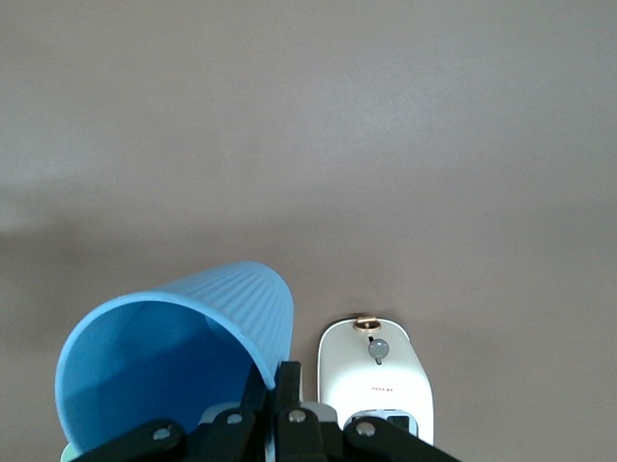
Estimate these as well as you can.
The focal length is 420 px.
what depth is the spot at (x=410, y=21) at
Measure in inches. 21.8 inches.
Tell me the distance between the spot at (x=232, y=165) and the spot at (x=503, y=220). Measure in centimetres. 39.8 centimetres.
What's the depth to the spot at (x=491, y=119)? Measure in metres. 0.574 metres.
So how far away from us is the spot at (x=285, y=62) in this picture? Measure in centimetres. 56.6 centimetres.
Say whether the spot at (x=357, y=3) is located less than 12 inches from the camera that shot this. No.
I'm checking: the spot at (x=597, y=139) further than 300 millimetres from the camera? Yes.
